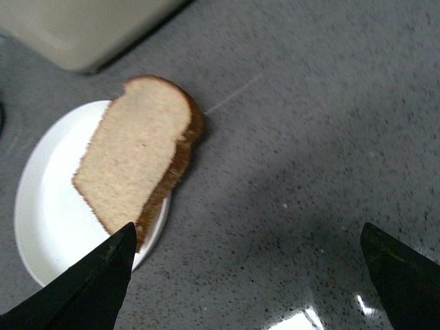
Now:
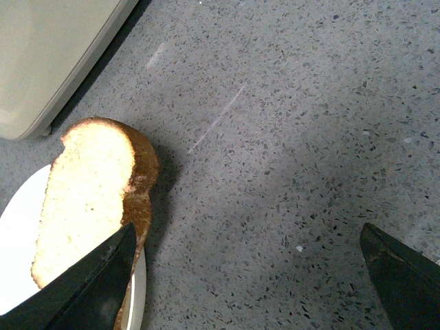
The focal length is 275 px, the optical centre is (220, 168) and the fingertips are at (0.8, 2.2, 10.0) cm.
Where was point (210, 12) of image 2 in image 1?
[261, 15]
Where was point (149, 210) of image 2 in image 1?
[189, 156]
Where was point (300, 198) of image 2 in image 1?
[294, 174]
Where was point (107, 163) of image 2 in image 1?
[164, 115]
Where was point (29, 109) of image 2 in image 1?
[87, 47]
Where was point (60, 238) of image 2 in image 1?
[106, 160]
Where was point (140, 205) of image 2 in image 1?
[184, 151]
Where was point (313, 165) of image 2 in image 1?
[308, 154]
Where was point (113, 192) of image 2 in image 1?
[165, 137]
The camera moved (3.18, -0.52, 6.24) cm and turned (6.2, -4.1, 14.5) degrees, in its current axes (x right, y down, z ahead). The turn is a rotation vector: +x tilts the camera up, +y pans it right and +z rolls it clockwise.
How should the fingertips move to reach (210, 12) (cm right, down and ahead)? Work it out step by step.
In image 1: (261, 15)
Lens distortion: small
Without the rotation = (261, 15) rotated by (-6.2, 4.1, -14.5) degrees = (244, 43)
Parallax in x = 244 - 210 = 34 px
Pixels from centre = 244 - 220 = 24 px
Depth = (focal length · move right - pixels from centre · move ahead) / parallax = (275 · 3.18 - 24 · 6.24) / 34 = (874.5 - 149.76) / 34 = 724.74 / 34 = 21.3 cm
Right of the camera = (x - centre x) · depth / focal length = (210 - 220) · 21.3 / 275 = -0.8 cm
Down from the camera = (y - centre y) · depth / focal length = (12 - 168) · 21.3 / 275 = -12.1 cm
From the fingertips = (right, down, depth) - fingertips = (-0.8, -12.1, 21.3) - (0.8, 2.2, 10.0) = (-1.6, -14.3, 11.3) cm
Would the fingertips close on that exact spot? no
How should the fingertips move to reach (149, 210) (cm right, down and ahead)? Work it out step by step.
In image 1: (189, 156)
Lens distortion: small
Without the rotation = (189, 156) rotated by (-6.2, 4.1, -14.5) degrees = (210, 191)
Parallax in x = 210 - 149 = 61 px
Pixels from centre = 210 - 220 = -10 px
Depth = (focal length · move right - pixels from centre · move ahead) / parallax = (275 · 3.18 - (-10) · 6.24) / 61 = (874.5 - (-62.4)) / 61 = 936.9 / 61 = 15.4 cm
Right of the camera = (x - centre x) · depth / focal length = (149 - 220) · 15.4 / 275 = -4.0 cm
Down from the camera = (y - centre y) · depth / focal length = (210 - 168) · 15.4 / 275 = 2.4 cm
From the fingertips = (right, down, depth) - fingertips = (-4.0, 2.4, 15.4) - (0.8, 2.2, 10.0) = (-4.8, 0.2, 5.4) cm
Would the fingertips close on that exact spot? no
